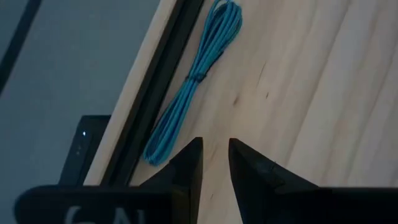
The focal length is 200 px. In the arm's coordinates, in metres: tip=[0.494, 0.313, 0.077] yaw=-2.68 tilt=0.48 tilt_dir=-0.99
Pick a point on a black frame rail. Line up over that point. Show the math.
Black frame rail: pixel (152, 93)
Where the gripper would land: (217, 145)
Gap right in the picture ≈ -0.053 m
Gap up in the picture ≈ 0.043 m
Picture right, in the arm's axes = (cos(yaw), sin(yaw)) = (cos(-2.68), sin(-2.68)) = (-0.895, -0.445)
Picture up, in the arm's axes = (-sin(yaw), cos(yaw)) = (0.445, -0.895)
Move = gap right × picture right + gap up × picture up = -0.053 × (-0.895, -0.445) + 0.043 × (0.445, -0.895) = (0.067, -0.015) m
New position = tip + move = (0.494, 0.313) + (0.067, -0.015) = (0.561, 0.298) m
Length of the move = √(0.067² + (-0.015)²) = 0.069 m
Lined up already (within 0.02 m)? 0.069 ≥ 0.02, so no
